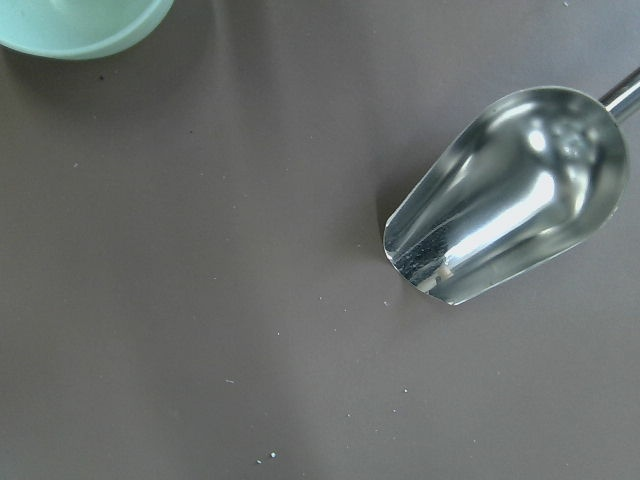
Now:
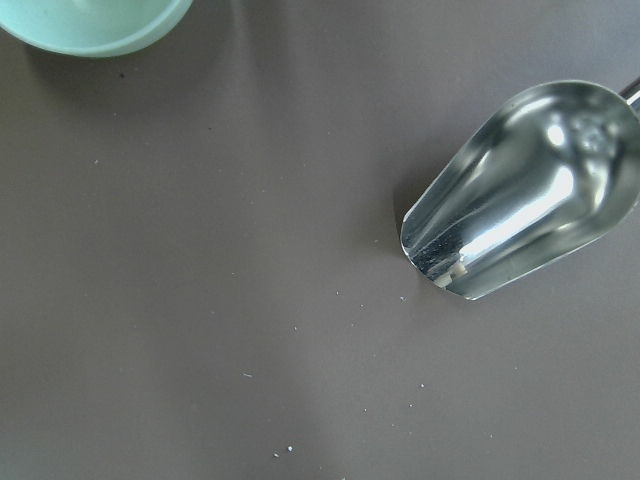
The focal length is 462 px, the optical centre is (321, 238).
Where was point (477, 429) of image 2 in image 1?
[461, 433]
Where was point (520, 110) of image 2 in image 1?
[502, 115]
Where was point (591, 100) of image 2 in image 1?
[571, 106]
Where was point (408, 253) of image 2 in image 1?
[391, 257]
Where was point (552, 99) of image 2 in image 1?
[533, 105]
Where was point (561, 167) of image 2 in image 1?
[542, 172]
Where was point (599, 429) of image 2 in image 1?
[581, 432]
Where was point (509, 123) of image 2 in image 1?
[491, 128]
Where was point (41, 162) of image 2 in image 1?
[18, 165]
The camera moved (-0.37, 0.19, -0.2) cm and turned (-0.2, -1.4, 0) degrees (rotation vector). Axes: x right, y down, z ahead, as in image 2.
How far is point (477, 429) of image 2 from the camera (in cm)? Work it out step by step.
In image 1: (461, 433)
Lens distortion: small
Without the rotation = (461, 433) rotated by (0.2, 1.4, 0) degrees = (473, 433)
Shift in x = 473 − 477 = -4 px, too small to triangulate
Estimated depth ≈ 32.1 cm
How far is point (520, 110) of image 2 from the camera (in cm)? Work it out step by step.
In image 1: (502, 115)
Lens distortion: small
Without the rotation = (502, 115) rotated by (0.2, 1.4, 0) degrees = (515, 112)
Shift in x = 515 − 520 = -5 px, too small to triangulate
Estimated depth ≈ 27.6 cm
